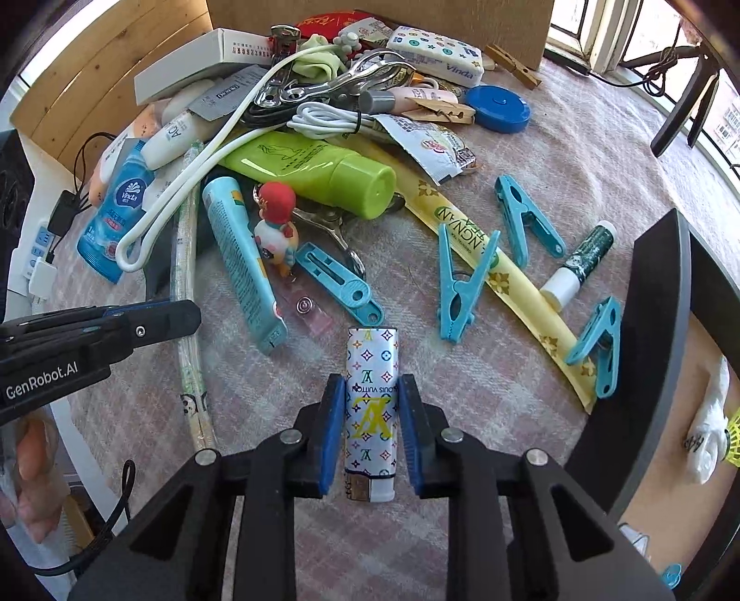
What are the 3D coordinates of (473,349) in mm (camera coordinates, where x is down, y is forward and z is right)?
(19, 127, 48)

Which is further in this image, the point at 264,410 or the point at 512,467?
the point at 264,410

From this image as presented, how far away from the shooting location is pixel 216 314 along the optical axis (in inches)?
5.97

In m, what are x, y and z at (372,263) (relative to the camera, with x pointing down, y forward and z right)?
(-0.023, 0.144, 0.000)

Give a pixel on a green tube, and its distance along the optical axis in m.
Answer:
(319, 176), 0.115 m

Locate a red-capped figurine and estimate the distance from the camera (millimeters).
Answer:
[278, 222], 122 millimeters

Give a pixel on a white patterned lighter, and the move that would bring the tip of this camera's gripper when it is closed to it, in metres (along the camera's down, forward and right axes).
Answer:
(371,407), offset (0.004, -0.016, -0.001)

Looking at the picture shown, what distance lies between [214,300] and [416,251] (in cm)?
12.2

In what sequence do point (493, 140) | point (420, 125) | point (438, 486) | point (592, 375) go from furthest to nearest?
point (493, 140)
point (420, 125)
point (592, 375)
point (438, 486)

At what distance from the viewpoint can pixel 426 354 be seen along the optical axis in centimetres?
13.0

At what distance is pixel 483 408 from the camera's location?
0.120 meters

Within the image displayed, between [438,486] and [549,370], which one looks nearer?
[438,486]

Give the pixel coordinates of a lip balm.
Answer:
(583, 264)

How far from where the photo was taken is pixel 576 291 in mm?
116

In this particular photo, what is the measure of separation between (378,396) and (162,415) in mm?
148

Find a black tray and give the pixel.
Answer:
[648,352]

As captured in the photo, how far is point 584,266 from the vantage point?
11.4 centimetres

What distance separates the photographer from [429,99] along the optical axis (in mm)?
139

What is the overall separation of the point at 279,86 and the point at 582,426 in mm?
283

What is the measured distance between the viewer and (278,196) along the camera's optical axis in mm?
115

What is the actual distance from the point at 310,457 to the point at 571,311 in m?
0.139

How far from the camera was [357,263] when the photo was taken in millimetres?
128
